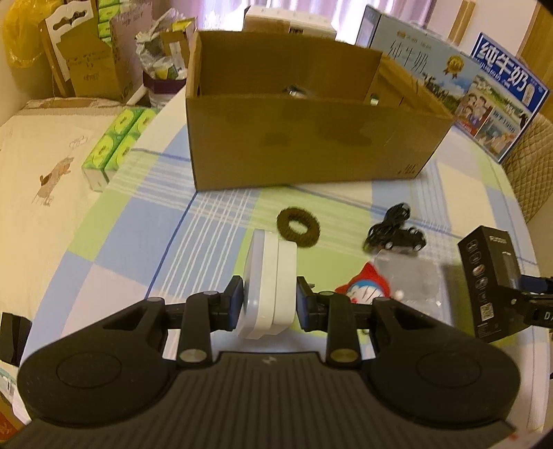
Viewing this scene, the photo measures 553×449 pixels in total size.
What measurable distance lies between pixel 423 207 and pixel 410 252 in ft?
0.34

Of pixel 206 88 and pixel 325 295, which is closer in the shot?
pixel 325 295

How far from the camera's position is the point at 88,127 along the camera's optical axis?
2.390 ft

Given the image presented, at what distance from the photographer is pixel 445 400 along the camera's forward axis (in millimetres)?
37

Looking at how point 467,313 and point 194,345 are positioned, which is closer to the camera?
point 194,345

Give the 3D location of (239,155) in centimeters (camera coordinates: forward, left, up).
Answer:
(26.0, 3.3, 6.8)

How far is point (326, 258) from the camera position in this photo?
27.5 centimetres

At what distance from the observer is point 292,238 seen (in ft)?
0.90

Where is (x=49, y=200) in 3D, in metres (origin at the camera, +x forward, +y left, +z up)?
(0.546, 0.649, 0.060)

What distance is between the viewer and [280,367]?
0.188ft

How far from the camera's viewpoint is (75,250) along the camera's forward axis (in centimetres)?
22.7

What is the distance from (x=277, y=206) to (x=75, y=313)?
257mm

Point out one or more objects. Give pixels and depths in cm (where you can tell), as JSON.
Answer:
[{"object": "white plug adapter", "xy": [270, 276], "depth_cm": 12.9}, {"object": "cable", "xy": [378, 235]}, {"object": "brown hair tie", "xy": [298, 232]}, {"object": "open cardboard box", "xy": [311, 145], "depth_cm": 26.7}, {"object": "clear plastic case", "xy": [411, 276]}]

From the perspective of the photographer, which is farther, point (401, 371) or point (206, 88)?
point (206, 88)

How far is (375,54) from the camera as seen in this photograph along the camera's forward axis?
37.1 centimetres

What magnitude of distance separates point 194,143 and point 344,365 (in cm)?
22.7

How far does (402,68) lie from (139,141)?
435 mm

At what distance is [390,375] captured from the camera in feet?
0.16
